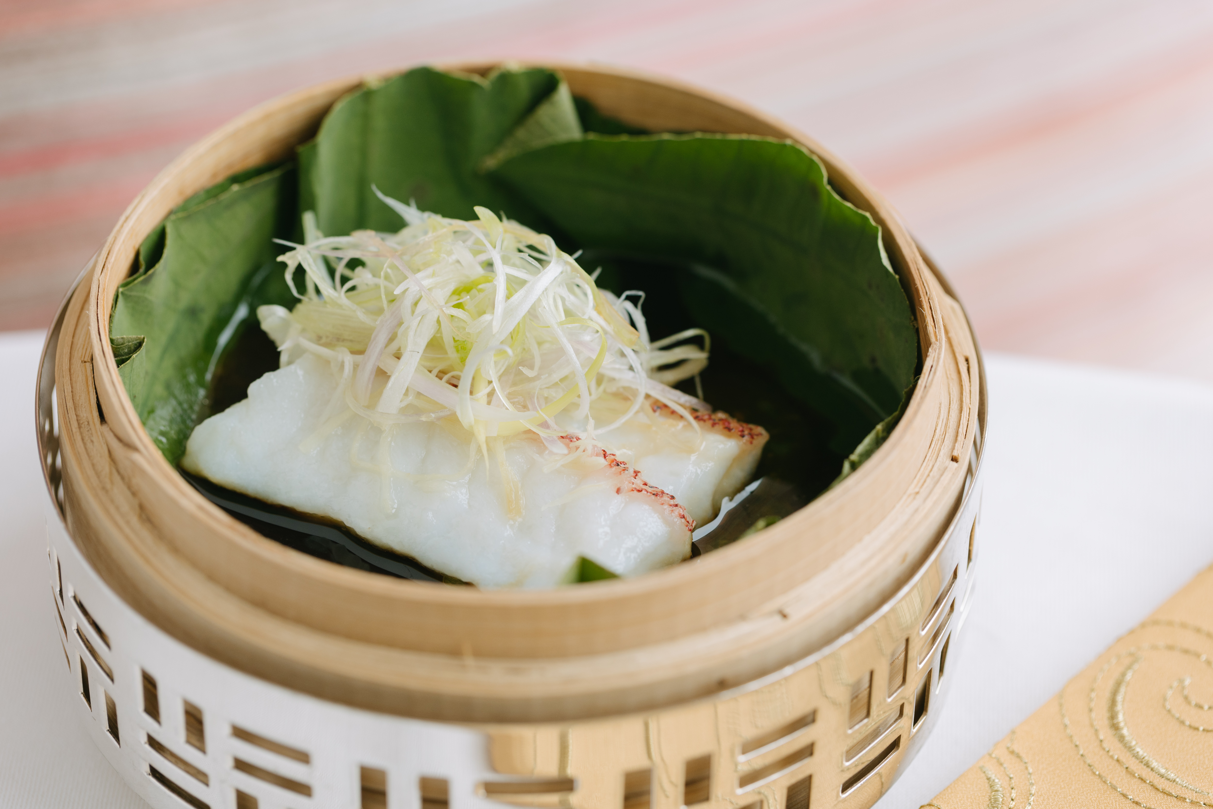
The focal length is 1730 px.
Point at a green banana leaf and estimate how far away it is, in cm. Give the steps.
Position in the image: (565, 189)
Edge pixels: (153, 232), (887, 262)
Size in the image = sqrt((887 - 153)^2 + (262 - 232)^2) = 735 px
Physical size ≈ 16.8 cm
Distance from the camera = focal length * physical size / size in the image = 1730 * 16.8 / 735 = 39.5 cm
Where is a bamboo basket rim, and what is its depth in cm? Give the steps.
Position in the image: (529, 595)
Edge pixels: (110, 237), (875, 473)
Size in the image = sqrt((875 - 110)^2 + (473 - 237)^2) = 801 px
Physical size ≈ 12.7 cm
Distance from the camera = focal length * physical size / size in the image = 1730 * 12.7 / 801 = 27.4 cm
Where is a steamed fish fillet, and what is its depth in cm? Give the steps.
Position in the image: (473, 487)
Edge pixels: (187, 448), (711, 511)
Size in the image = sqrt((711 - 187)^2 + (511 - 448)^2) = 528 px
Physical size ≈ 10.3 cm
Distance from the camera = focal length * physical size / size in the image = 1730 * 10.3 / 528 = 33.7 cm
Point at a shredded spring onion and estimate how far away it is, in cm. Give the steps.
Position in the image: (472, 331)
Edge pixels: (265, 306), (698, 371)
Size in the image = sqrt((698 - 265)^2 + (371 - 306)^2) = 438 px
Physical size ≈ 8.9 cm
Distance from the camera = focal length * physical size / size in the image = 1730 * 8.9 / 438 = 35.2 cm
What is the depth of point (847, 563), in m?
0.29
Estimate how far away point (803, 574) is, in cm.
29.1
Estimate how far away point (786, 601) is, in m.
0.29
